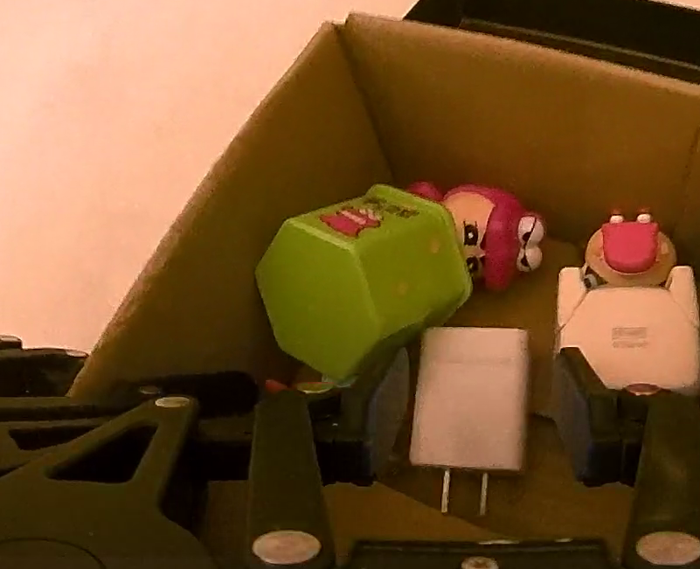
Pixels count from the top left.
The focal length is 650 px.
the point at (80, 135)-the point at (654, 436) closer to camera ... the point at (654, 436)
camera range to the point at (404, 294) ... 197 millimetres
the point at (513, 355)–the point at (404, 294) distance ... 43 millimetres
